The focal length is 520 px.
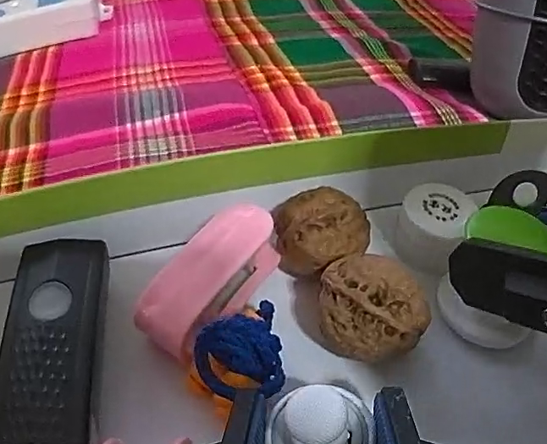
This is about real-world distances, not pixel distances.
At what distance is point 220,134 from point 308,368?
0.117 meters

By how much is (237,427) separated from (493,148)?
0.140 m

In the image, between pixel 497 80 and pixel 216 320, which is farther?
pixel 497 80

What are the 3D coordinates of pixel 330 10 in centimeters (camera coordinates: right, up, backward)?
(3.7, 14.7, -33.8)

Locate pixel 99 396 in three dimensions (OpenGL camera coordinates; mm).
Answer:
(-45, -44, -124)

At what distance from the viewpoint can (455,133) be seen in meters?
0.172

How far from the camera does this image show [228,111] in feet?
0.763

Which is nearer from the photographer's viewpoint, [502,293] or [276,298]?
[502,293]

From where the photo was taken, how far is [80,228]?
15.3 cm

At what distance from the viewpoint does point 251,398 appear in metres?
0.110

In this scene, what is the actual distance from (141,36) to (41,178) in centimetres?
13.9

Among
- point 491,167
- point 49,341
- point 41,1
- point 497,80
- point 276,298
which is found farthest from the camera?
point 41,1

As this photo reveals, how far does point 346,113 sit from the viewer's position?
23.4 centimetres

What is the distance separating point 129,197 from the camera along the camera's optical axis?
152 millimetres

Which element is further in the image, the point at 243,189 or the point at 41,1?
the point at 41,1

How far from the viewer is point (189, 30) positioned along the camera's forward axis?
0.308m

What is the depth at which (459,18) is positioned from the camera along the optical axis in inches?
13.79

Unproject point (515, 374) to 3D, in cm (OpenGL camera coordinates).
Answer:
(7.2, -4.5, -13.9)

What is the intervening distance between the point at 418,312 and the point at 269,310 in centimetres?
3.9

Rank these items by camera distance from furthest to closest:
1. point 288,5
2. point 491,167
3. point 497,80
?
1. point 288,5
2. point 497,80
3. point 491,167

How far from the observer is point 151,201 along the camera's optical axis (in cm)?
15.5

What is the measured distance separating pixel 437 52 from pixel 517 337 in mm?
210

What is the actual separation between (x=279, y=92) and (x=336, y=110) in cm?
3.1
